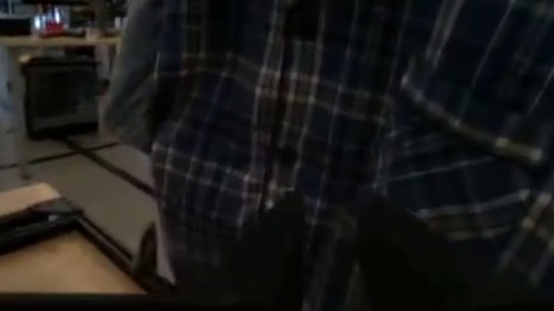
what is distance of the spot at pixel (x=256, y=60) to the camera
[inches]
14.7
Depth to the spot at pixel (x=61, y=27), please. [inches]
96.8
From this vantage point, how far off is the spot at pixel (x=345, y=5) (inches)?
12.1
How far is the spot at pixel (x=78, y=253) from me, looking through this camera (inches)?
23.4
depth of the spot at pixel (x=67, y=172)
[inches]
93.3
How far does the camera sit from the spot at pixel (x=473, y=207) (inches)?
10.0
